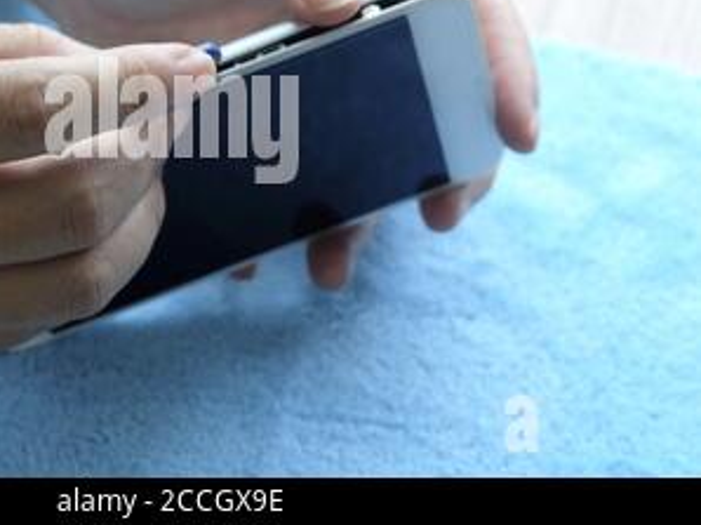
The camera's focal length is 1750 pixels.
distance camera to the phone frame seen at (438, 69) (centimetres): 40.7
